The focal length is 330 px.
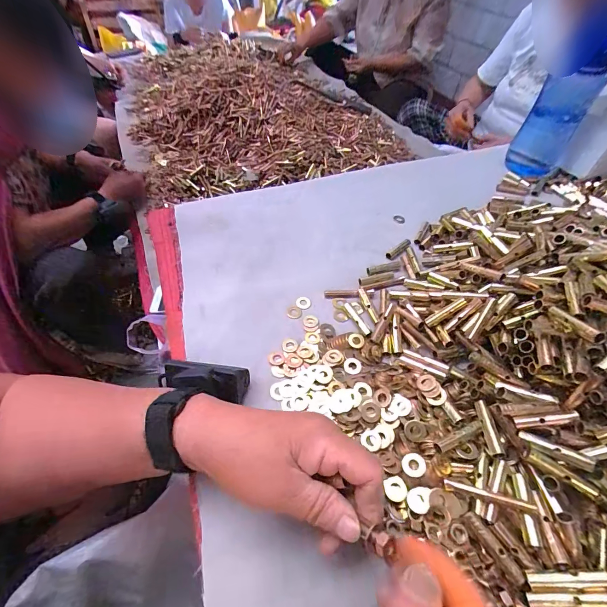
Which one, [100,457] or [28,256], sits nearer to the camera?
[100,457]

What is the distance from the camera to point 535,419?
0.805 feet

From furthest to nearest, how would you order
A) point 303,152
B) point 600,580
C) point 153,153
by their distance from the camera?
point 153,153 > point 303,152 > point 600,580

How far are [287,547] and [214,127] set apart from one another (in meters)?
1.04

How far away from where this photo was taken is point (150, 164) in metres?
0.93

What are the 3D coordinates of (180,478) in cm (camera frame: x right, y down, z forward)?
(-11.7, 16.6, 31.4)

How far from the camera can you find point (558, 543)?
21.6 centimetres

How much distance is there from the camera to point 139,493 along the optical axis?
0.993 feet

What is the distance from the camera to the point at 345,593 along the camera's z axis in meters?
0.21

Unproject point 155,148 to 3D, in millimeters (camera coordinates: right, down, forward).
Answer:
(-445, -465, 992)

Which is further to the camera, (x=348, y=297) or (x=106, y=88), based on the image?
(x=106, y=88)

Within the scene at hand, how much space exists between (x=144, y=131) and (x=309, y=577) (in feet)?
3.90

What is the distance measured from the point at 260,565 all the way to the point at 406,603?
0.11 m

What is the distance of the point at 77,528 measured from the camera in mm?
283

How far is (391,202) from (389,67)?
1543mm

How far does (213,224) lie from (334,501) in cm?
35.6

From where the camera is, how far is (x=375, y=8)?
166.5 centimetres

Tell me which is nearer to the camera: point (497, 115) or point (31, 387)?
point (31, 387)

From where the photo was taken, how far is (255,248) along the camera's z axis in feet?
1.35

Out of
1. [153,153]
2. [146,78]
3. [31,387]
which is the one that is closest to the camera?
[31,387]

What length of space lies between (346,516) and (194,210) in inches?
16.08

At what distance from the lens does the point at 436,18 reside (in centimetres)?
144.3

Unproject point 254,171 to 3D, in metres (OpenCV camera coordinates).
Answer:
(-0.122, -0.328, 0.822)
